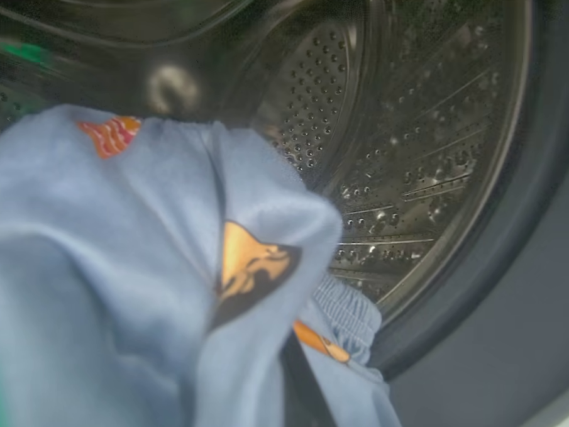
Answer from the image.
[request] Going by depth from the camera, is point 487,204 the nearer one relative to point 353,219? True or false?
[reply] True
[request] Going by depth from the camera, is point 222,94 the nearer one relative to point 510,295? True or false?
[reply] False
[request] Going by depth from the camera, is point 564,380 the nearer one relative to point 61,77? True or false?
[reply] True
